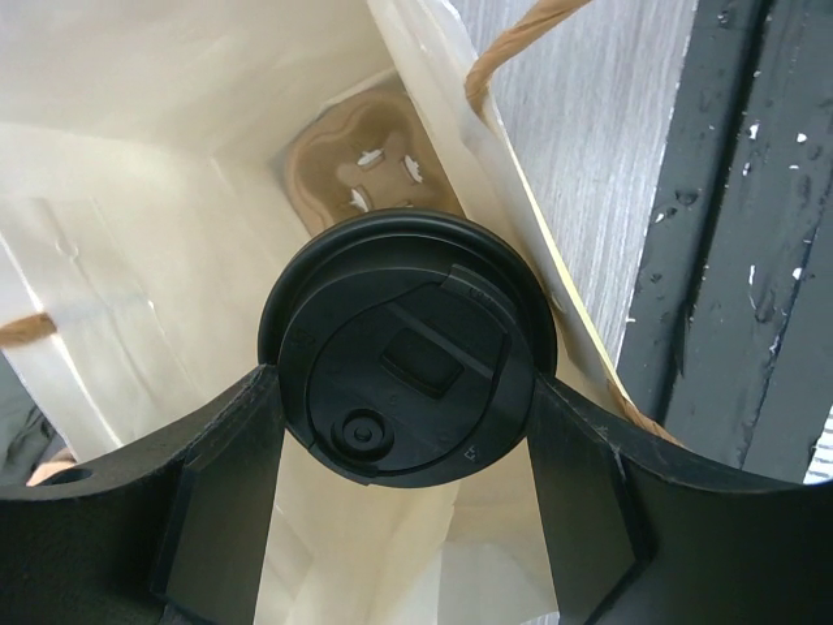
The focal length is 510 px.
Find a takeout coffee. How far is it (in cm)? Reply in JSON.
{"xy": [405, 352], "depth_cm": 13.7}
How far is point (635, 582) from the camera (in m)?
0.076
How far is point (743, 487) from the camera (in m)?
0.062
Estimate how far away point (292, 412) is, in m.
0.143
